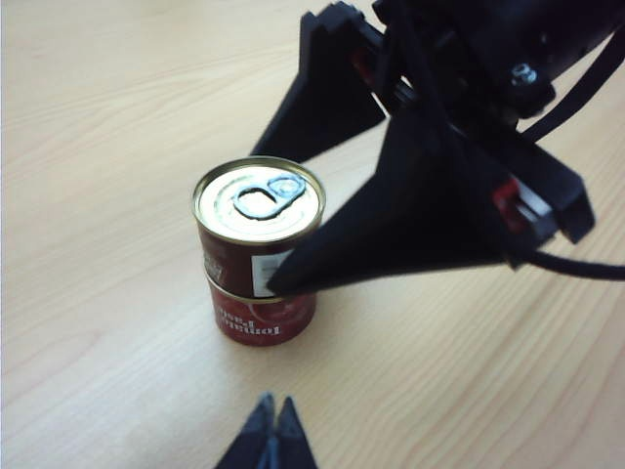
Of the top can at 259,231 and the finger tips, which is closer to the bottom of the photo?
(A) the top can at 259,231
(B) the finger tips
B
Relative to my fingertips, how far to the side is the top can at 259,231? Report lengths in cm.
1.6 centimetres to the left.
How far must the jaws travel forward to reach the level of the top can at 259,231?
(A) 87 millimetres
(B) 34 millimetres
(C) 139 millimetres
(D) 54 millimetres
A
